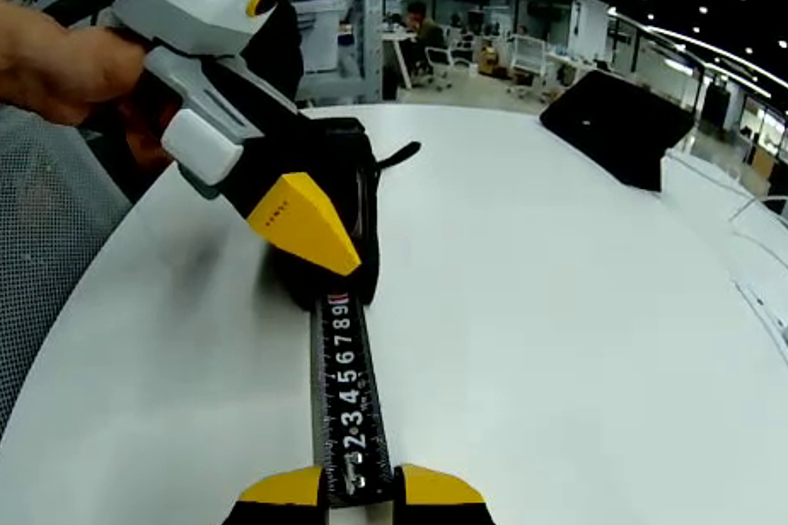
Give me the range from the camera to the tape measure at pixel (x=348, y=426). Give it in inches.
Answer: Its depth is about 4.8 in.
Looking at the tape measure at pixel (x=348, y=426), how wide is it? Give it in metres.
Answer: About 0.023 m, judging by the image.
